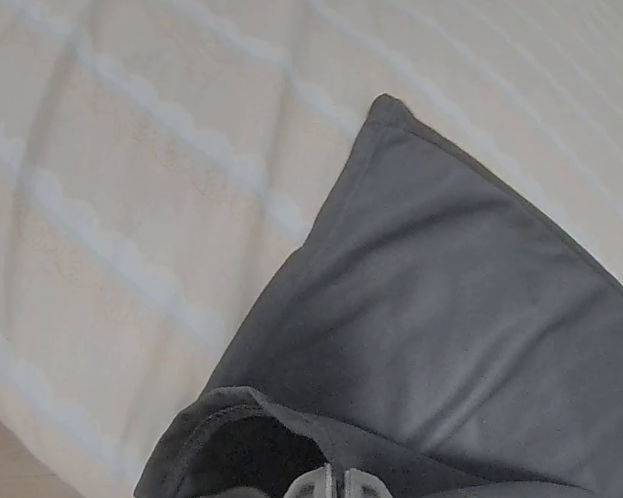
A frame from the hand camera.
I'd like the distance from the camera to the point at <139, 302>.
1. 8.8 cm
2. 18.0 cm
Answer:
2
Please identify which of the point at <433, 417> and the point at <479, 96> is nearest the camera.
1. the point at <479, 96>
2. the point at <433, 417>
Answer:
2
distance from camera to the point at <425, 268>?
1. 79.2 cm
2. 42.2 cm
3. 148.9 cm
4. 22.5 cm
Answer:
4
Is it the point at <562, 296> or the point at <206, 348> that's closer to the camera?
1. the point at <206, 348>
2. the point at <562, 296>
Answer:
1
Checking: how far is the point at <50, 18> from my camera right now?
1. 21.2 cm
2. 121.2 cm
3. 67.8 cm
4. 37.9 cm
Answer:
1
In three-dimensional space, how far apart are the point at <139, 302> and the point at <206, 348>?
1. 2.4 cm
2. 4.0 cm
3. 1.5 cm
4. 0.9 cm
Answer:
2
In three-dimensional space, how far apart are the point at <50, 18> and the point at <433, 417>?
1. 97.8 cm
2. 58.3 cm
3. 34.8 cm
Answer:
3
